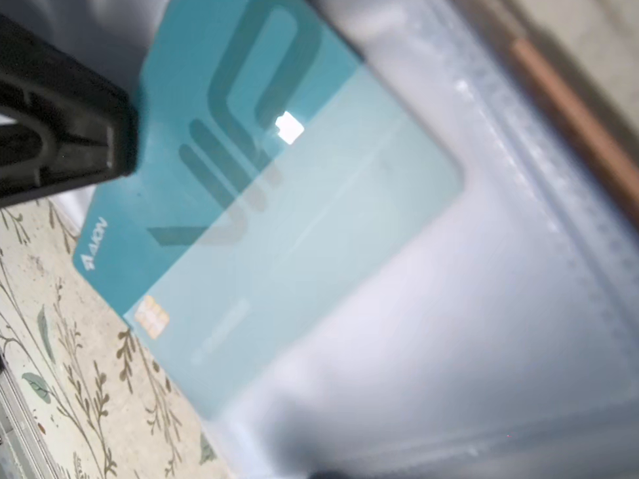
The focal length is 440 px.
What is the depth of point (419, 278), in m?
0.07
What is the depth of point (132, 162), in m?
0.09
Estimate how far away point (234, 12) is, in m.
0.07
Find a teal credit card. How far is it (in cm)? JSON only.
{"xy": [289, 180], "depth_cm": 7.2}
